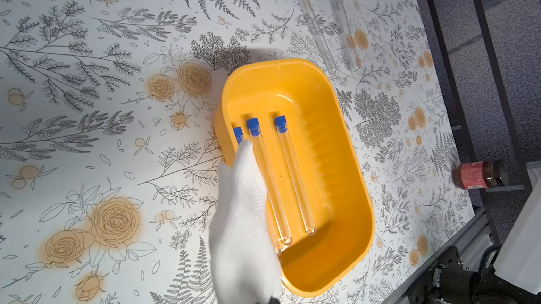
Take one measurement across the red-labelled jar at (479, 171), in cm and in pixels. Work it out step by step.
Actual size: about 5.5 cm
Edge pixels: (479, 162), (481, 188)
Size in the image = sqrt((481 - 479)^2 + (188 - 162)^2) = 26 px
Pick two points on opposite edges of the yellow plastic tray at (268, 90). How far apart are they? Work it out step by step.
Actual size: about 24.1 cm
Edge pixels: (258, 62), (332, 284)
Size in the image = sqrt((332 - 258)^2 + (284 - 62)^2) = 234 px
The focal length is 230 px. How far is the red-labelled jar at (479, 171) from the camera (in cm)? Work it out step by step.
Depth = focal length * actual size / size in the image = 230 * 5.5 / 26 = 48.7 cm
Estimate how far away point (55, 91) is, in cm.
21.5
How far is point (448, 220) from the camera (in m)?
0.53
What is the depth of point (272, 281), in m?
0.09
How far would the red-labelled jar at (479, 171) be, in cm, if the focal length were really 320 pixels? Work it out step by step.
Depth = focal length * actual size / size in the image = 320 * 5.5 / 26 = 67.7 cm
